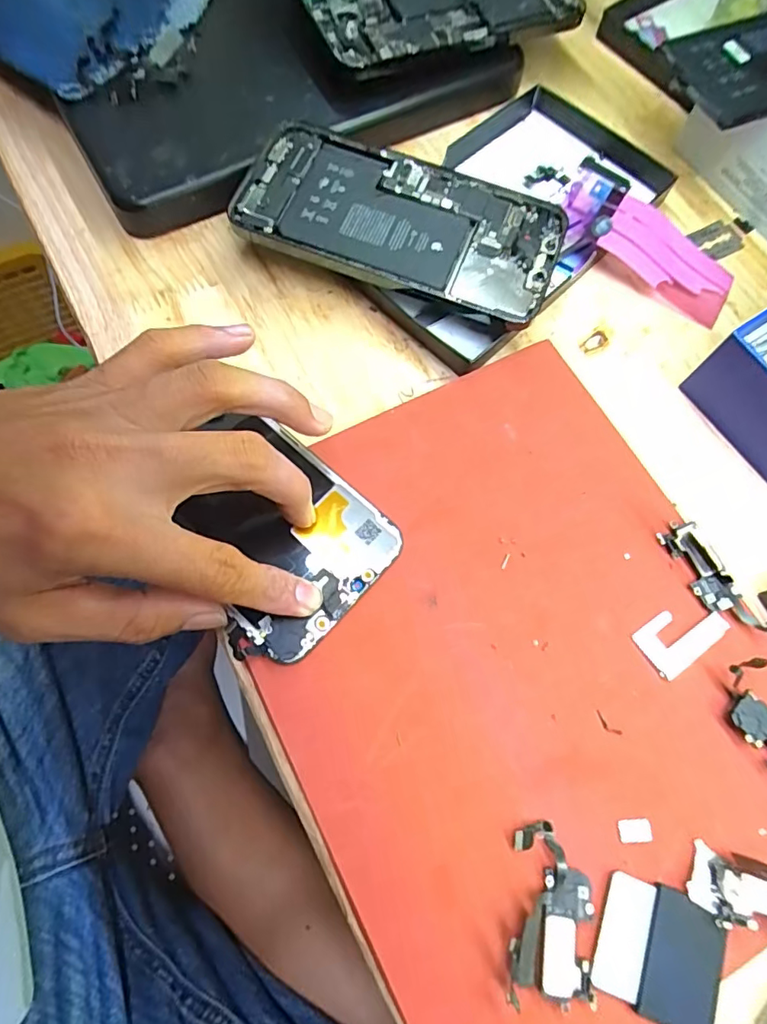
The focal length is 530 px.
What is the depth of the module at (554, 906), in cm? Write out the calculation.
Endpoints: (550, 823), (550, 1001)
Actual size ≈ 6.2 cm
Apparent size = 1001 − 823 = 178 px
Distance from the camera = focal length × actual size / apparent size = 530 × 6.2 / 178 = 18.5 cm
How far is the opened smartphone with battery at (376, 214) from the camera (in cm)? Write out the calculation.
Endpoints: (246, 174), (555, 269)
Actual size ≈ 15.9 cm
Apparent size = √((555 − 246)² + (269 − 174)²) = 323 px
Distance from the camera = focal length × actual size / apparent size = 530 × 15.9 / 323 = 26.1 cm
